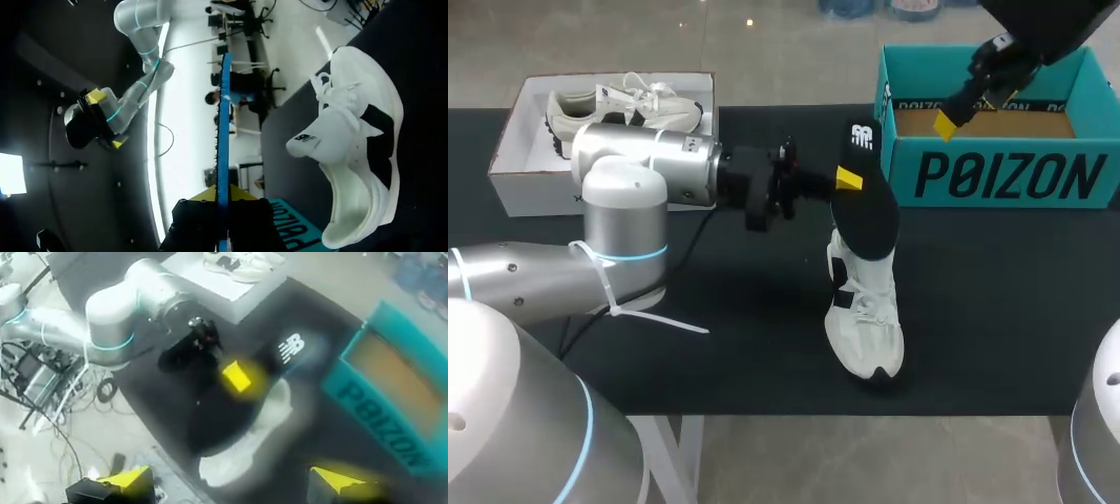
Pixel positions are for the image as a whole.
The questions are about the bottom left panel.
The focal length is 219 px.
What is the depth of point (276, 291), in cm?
69.1
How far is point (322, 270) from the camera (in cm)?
176.0
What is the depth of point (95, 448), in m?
1.335
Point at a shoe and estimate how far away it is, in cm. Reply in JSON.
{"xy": [246, 445], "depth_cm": 45.1}
